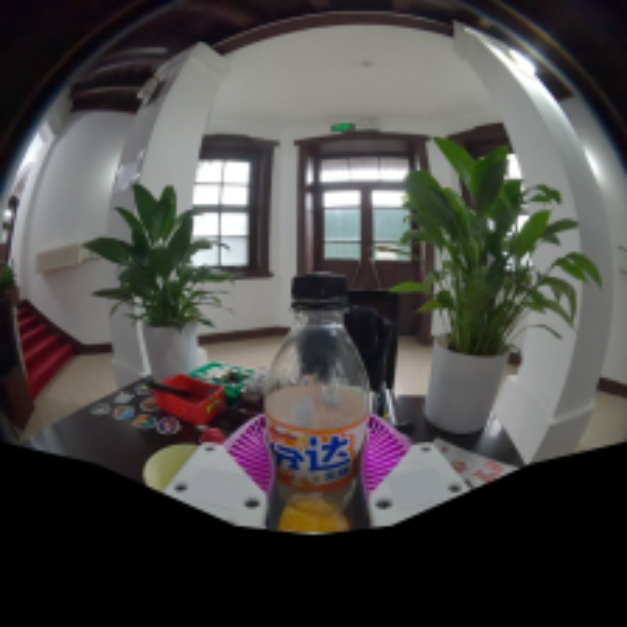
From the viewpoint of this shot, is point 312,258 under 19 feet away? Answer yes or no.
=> Yes.
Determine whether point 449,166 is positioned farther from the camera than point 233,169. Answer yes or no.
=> No.
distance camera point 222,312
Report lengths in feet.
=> 9.5 feet.
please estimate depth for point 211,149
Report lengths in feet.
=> 8.2 feet.
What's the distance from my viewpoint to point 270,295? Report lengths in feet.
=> 10.8 feet.
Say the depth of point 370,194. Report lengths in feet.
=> 10.0 feet.
